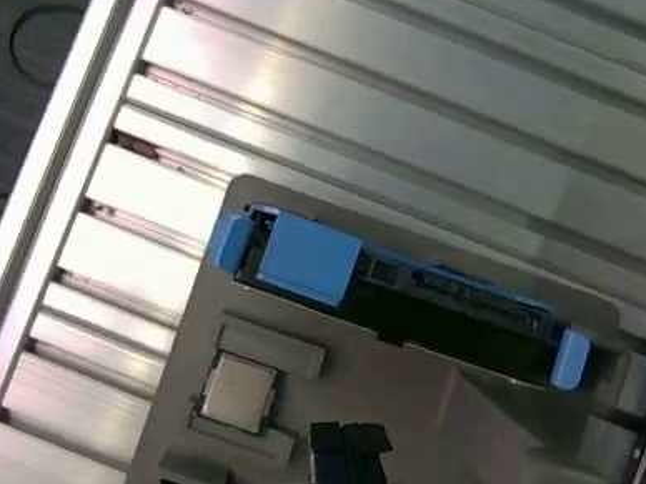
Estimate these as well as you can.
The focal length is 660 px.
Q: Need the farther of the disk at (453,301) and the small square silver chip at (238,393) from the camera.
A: The small square silver chip
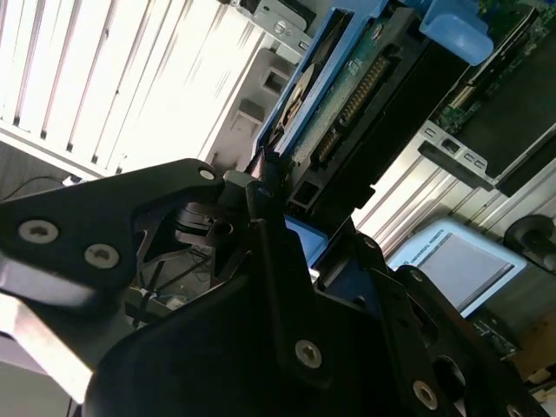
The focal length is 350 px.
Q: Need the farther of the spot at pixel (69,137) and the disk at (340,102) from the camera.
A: The spot at pixel (69,137)
